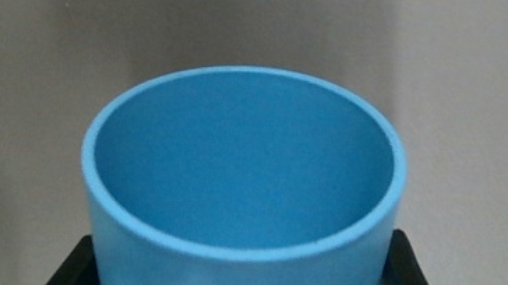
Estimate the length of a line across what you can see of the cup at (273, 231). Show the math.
Actual size ≈ 6.9 cm
Edge pixels: (92, 231), (391, 231)
Size in the image = 391 - 92 = 299 px
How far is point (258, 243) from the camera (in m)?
0.181
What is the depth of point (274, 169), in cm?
17.4
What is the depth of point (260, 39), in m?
0.221
